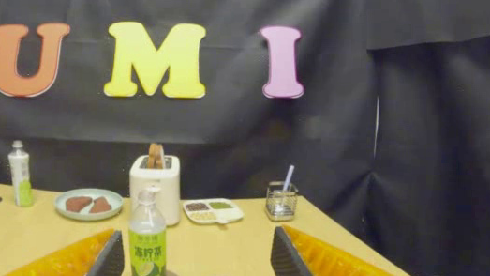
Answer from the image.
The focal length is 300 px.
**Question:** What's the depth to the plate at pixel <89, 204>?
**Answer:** I'd say 76.1 centimetres.

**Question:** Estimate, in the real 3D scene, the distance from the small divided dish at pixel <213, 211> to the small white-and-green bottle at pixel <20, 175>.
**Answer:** Straight line: 56.2 centimetres.

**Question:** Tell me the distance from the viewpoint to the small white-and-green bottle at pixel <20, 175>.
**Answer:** Depth: 66.1 centimetres.

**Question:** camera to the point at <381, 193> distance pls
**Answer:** The point at <381, 193> sits about 113.9 centimetres away.

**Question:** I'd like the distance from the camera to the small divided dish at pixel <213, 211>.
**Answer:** Roughly 83.1 centimetres from the viewpoint.

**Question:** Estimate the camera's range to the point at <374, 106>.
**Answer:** Its depth is about 117.5 centimetres.

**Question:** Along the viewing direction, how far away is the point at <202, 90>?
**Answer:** 100.5 centimetres or so.

